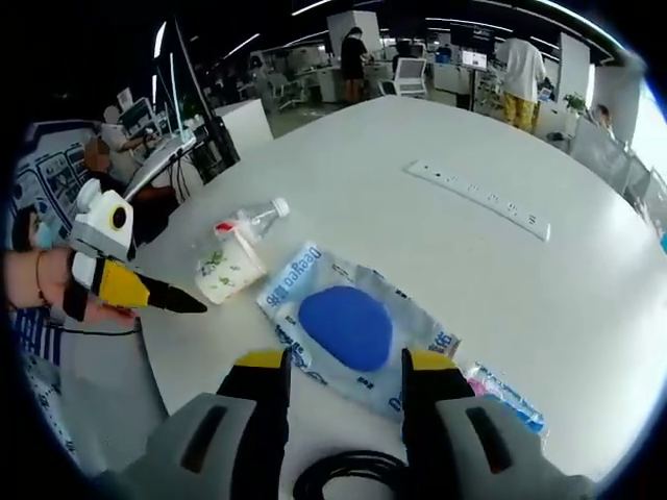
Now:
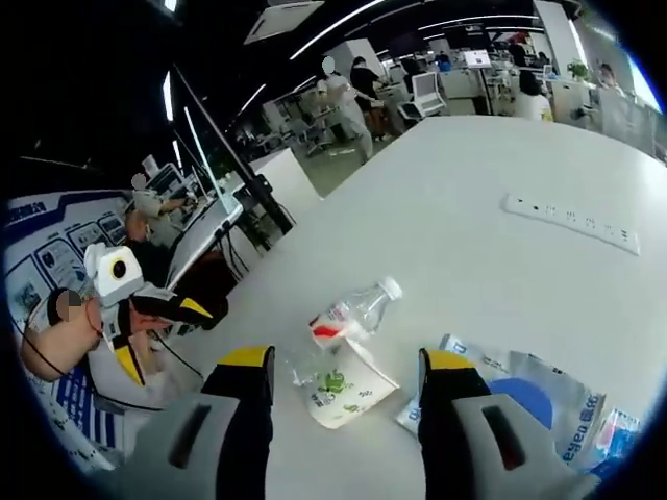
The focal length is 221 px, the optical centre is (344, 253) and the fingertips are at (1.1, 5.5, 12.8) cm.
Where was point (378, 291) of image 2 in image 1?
[271, 206]
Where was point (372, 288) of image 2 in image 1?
[268, 204]
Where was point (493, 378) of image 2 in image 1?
[338, 283]
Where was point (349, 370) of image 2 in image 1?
[229, 251]
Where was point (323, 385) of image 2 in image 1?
[210, 260]
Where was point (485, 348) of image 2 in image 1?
[337, 257]
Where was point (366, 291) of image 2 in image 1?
[263, 205]
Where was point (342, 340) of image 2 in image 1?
[232, 232]
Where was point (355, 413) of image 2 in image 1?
[227, 286]
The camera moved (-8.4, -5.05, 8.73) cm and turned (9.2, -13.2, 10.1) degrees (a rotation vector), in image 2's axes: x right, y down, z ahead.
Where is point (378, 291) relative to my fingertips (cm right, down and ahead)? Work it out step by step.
Match in image 1: (271, 206)
Lens distortion: too large to triangulate
Depth by eye ≈ 25.4 cm
Right of the camera ≈ 4.1 cm
Down from the camera ≈ 4.5 cm
From the fingertips = (right, down, depth) - fingertips = (4.1, 4.5, 25.4) - (1.1, 5.5, 12.8) = (3.0, -1.0, 12.6) cm
Is that point where the fingertips would close? no
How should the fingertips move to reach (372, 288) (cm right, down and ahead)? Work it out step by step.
Match in image 1: (268, 204)
Lens distortion: too large to triangulate
Depth by eye ≈ 26.1 cm
Right of the camera = (x - centre x) * depth / focal length = (372 - 344) * 26.1 / 221 = 3.3 cm
Down from the camera = (y - centre y) * depth / focal length = (288 - 253) * 26.1 / 221 = 4.1 cm
From the fingertips = (right, down, depth) - fingertips = (3.3, 4.1, 26.1) - (1.1, 5.5, 12.8) = (2.2, -1.4, 13.3) cm
Is that point where the fingertips would close? no
